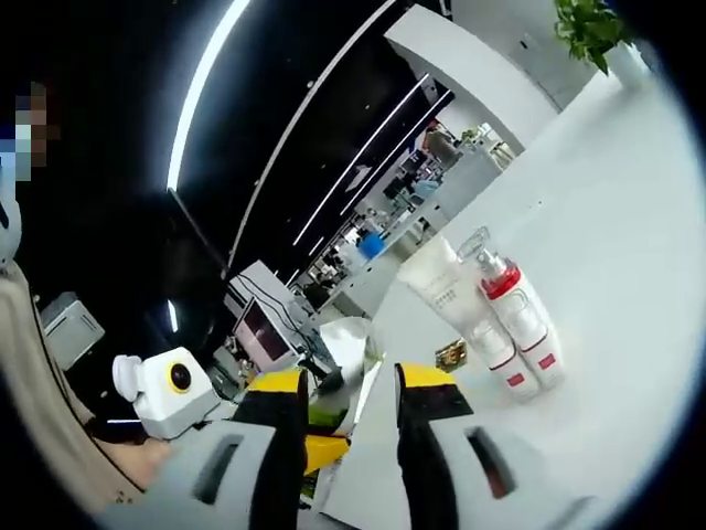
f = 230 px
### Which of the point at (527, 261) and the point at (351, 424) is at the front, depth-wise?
the point at (351, 424)

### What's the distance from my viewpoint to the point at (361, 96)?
9.3 ft

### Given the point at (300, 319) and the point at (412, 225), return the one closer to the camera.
the point at (412, 225)

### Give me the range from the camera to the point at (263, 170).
8.9 ft

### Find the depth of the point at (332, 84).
7.5 ft

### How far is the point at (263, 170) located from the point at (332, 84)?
4.8 ft

